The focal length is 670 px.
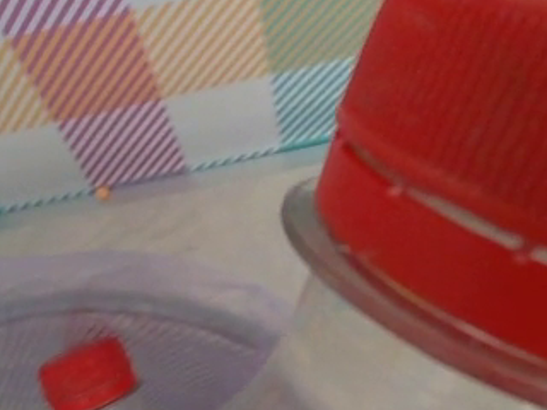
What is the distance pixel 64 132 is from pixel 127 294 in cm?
36.1

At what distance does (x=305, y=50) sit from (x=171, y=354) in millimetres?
350

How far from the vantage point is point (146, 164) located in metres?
0.600

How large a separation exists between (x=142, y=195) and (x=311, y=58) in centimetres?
18.8

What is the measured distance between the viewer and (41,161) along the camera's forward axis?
0.571 metres

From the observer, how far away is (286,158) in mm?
599

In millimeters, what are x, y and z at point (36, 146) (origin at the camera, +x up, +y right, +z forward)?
(48, -194, 555)

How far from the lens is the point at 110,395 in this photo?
0.700 ft

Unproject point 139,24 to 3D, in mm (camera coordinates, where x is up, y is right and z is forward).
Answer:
(125, -94, 479)

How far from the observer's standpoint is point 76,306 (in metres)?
0.224

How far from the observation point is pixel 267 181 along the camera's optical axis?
0.583 meters

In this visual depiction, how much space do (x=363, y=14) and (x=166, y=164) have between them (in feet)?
0.708

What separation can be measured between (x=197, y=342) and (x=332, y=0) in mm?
339

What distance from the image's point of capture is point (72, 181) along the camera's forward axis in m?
0.599

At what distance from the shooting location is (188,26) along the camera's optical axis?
19.17 inches

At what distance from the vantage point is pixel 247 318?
0.211 m

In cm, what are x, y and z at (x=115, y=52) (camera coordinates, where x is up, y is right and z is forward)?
(11.0, -11.4, 49.3)

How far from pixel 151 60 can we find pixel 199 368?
1.083 feet
